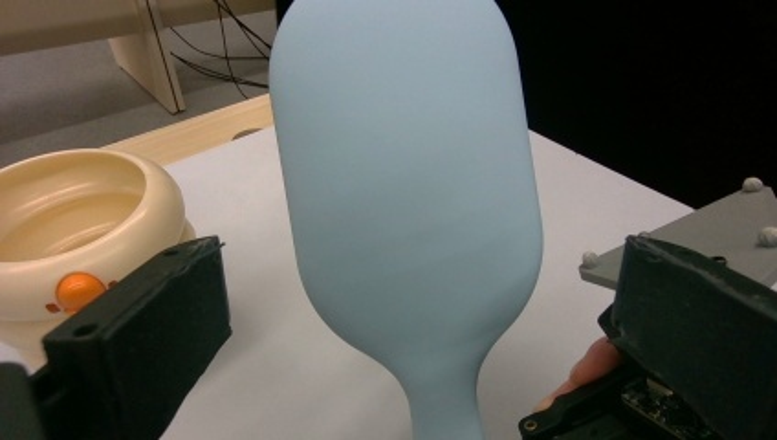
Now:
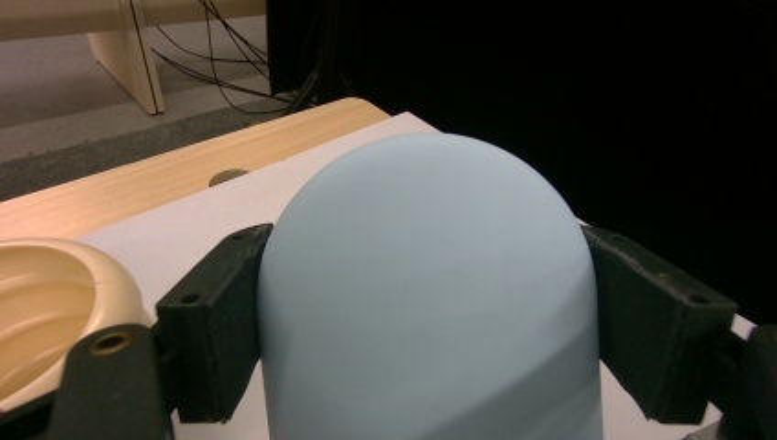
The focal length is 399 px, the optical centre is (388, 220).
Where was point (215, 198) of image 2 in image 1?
[240, 148]
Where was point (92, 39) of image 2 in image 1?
[114, 46]
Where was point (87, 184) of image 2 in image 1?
[123, 146]
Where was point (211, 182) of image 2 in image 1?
[233, 138]
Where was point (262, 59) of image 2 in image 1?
hidden
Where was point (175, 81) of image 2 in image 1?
[193, 81]
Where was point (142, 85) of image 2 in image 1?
[162, 85]
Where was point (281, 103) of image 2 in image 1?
hidden
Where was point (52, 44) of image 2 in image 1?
[78, 55]
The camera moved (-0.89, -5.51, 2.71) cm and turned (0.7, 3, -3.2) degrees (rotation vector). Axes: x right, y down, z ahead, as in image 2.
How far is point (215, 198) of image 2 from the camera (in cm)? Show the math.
In image 1: (240, 148)
Lens distortion: small
With the camera's turn undone = (240, 148) rotated by (-0.7, -3, 3.2) degrees = (220, 143)
Shift in y = 143 - 198 = -55 px
Pixels from centre = 143 - 220 = -77 px
Depth = (focal length × move down - pixels from centre × move ahead) / shift = (399 × (-5.51) - (-77) × 2.71) / (-55) = (-2198.49 - (-208.67)) / (-55) = -1989.82 / (-55) = 36.2 cm
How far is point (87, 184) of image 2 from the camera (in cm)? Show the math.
In image 1: (123, 146)
Lens distortion: small
With the camera's turn undone = (123, 146) rotated by (-0.7, -3, 3.2) degrees = (97, 133)
Shift in y = 133 - 184 = -51 px
Pixels from centre = 133 - 220 = -87 px
Depth = (focal length × move down - pixels from centre × move ahead) / shift = (399 × (-5.51) - (-87) × 2.71) / (-51) = (-2198.49 - (-235.77)) / (-51) = -1962.72 / (-51) = 38.5 cm
